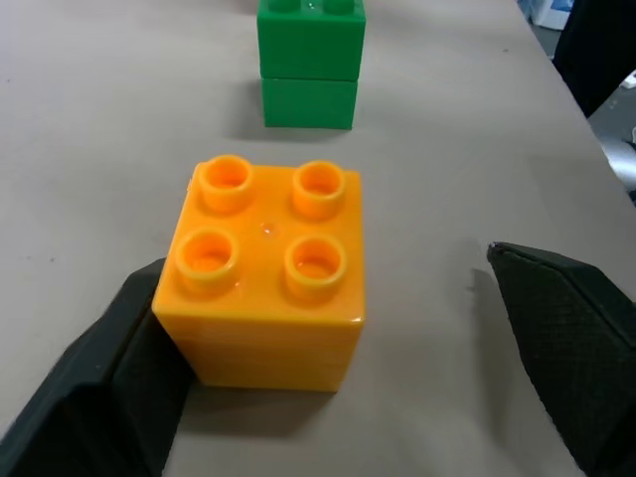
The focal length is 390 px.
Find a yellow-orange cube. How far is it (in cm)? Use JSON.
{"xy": [262, 283], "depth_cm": 6.3}
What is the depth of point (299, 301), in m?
0.061
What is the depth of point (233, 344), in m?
0.066
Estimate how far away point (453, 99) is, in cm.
14.6
